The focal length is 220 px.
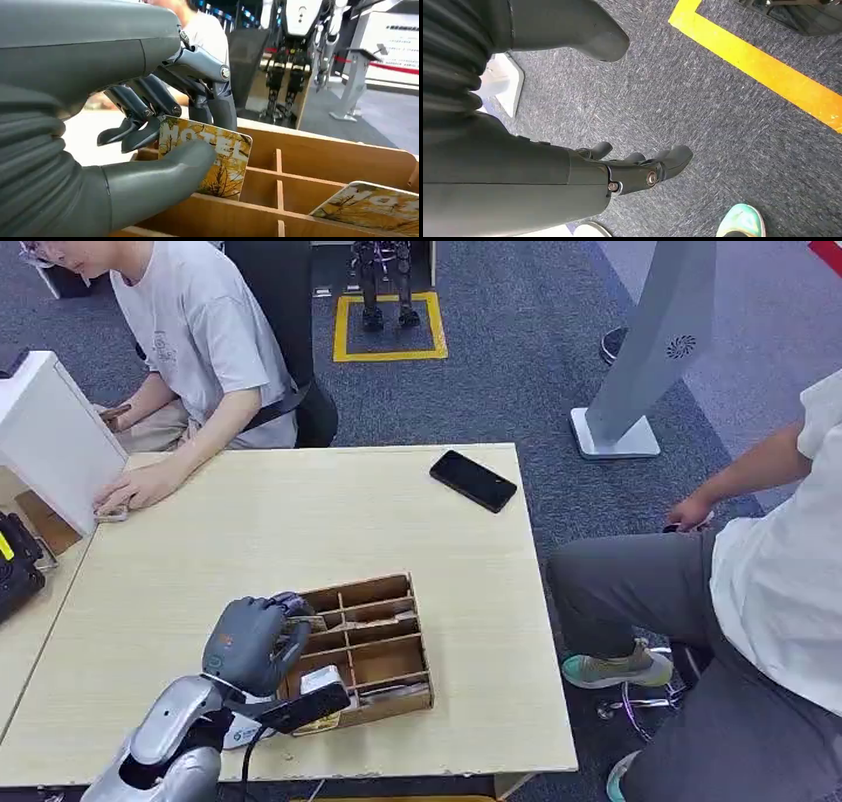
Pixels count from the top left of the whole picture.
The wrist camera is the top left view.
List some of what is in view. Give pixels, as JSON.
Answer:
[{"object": "card", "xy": [228, 170]}]

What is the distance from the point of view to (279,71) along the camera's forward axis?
6.887 ft

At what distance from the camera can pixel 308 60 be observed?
215.0 centimetres
